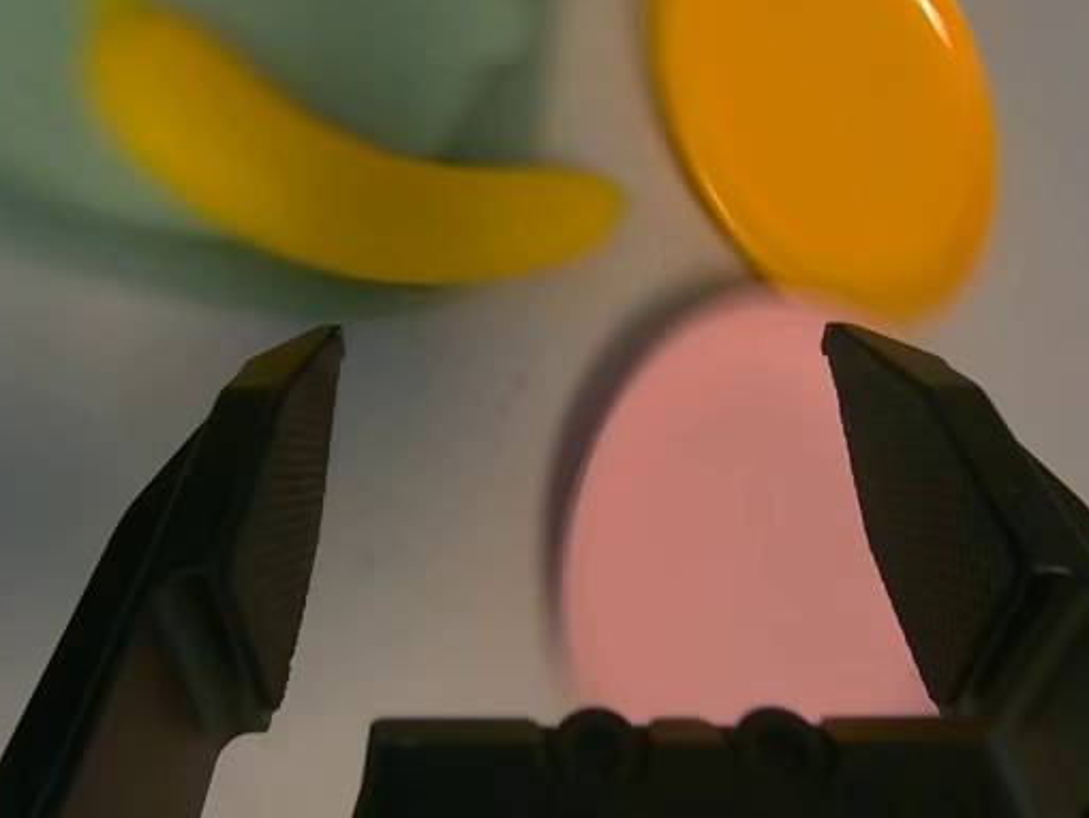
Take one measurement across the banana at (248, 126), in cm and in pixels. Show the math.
Real span ≈ 13.7 cm
Endpoints: (83, 48), (545, 267)
Span in pixels = √((545 − 83)² + (267 − 48)²) = 511 px
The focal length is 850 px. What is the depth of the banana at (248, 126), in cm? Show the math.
Depth = focal length × real span / span in pixels = 850 × 13.7 / 511 = 22.8 cm
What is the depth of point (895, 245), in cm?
33.4
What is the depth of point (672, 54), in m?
0.298
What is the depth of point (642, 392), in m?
0.266
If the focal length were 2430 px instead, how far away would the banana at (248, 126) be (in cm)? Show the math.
Depth = focal length × real span / span in pixels = 2430 × 13.7 / 511 = 65.1 cm
